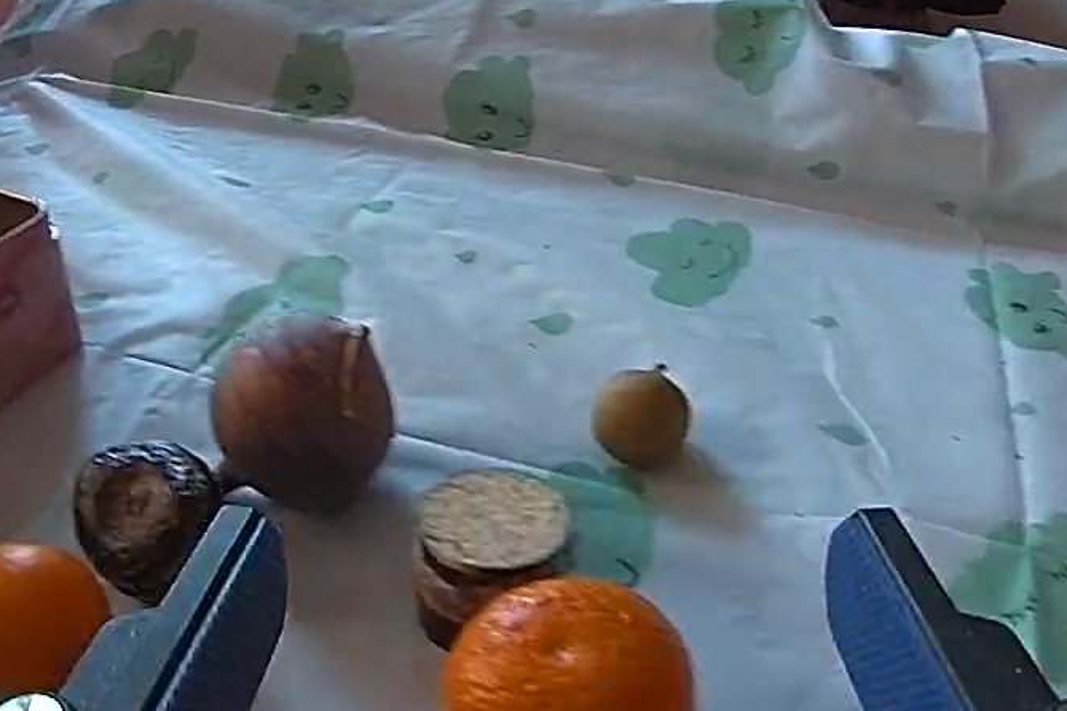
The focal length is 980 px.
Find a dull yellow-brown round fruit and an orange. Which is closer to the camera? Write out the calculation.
Dull yellow-brown round fruit: at (640, 416), depth ≈ 25.0 cm
Orange: at (570, 675), depth ≈ 15.8 cm
Depths: 15.8 < 25.0
Closer: orange
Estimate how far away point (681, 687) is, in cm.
16.3
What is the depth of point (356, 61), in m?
0.457
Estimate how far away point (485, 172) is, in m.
0.412
